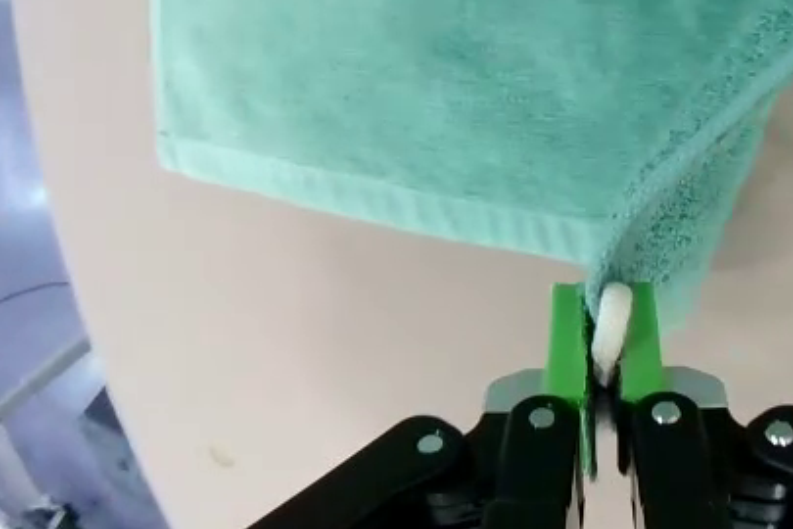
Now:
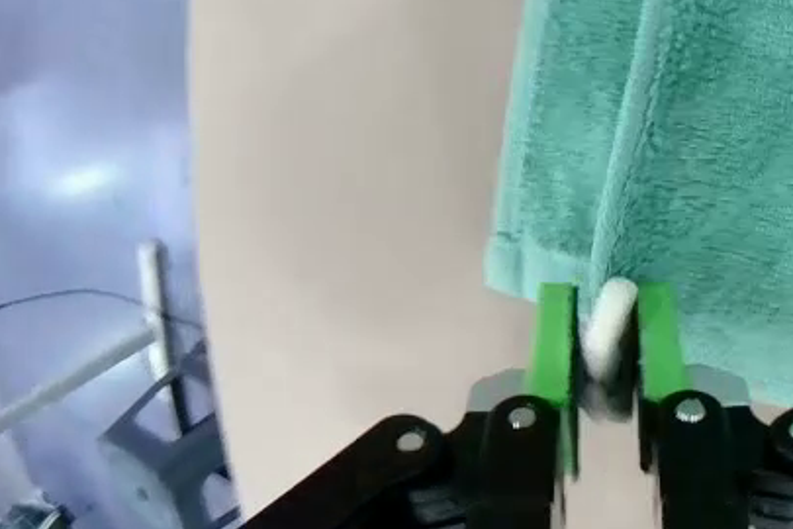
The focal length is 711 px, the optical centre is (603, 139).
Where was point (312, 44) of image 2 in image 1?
[71, 32]
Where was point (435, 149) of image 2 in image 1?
[131, 85]
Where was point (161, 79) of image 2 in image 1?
hidden
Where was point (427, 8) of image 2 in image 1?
[114, 0]
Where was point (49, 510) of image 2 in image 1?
[56, 509]
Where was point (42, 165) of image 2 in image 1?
[5, 176]
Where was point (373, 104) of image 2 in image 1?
[102, 63]
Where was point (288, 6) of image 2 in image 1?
[58, 12]
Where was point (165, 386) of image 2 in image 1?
hidden
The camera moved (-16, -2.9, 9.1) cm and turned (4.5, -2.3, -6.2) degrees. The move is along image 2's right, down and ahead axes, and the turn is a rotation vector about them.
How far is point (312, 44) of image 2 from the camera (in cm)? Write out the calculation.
In image 1: (71, 32)
Lens distortion: too large to triangulate
Depth ≈ 20.9 cm
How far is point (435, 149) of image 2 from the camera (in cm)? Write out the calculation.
In image 1: (131, 85)
Lens distortion: too large to triangulate
Depth ≈ 20.4 cm
